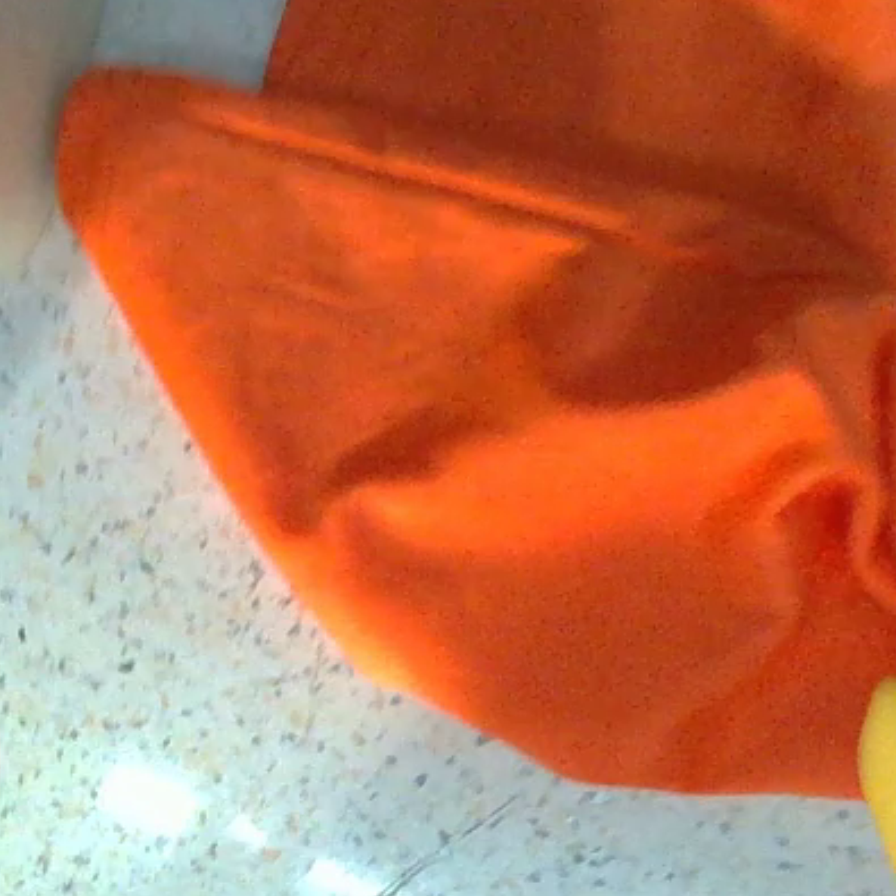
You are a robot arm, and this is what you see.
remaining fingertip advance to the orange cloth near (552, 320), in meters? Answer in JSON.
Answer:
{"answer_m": 0.120}
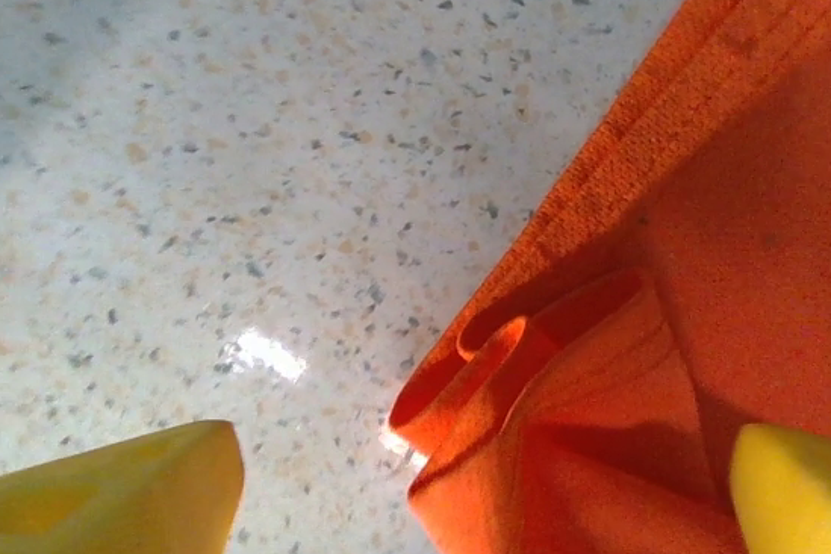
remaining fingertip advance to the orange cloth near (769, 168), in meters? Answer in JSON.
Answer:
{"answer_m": 0.048}
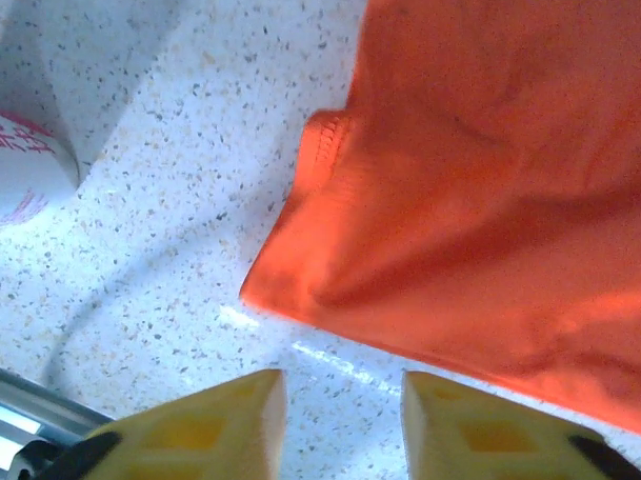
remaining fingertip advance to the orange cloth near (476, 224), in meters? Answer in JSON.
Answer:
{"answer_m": 0.117}
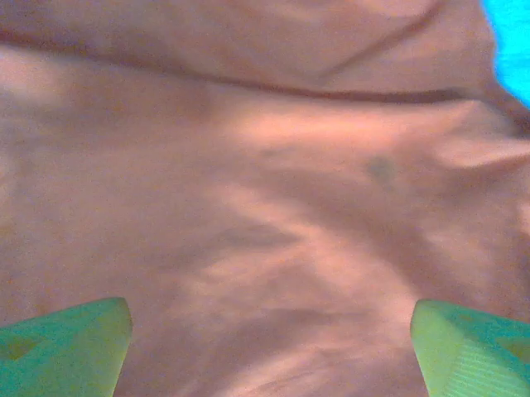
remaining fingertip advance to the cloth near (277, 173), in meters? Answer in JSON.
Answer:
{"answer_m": 0.159}
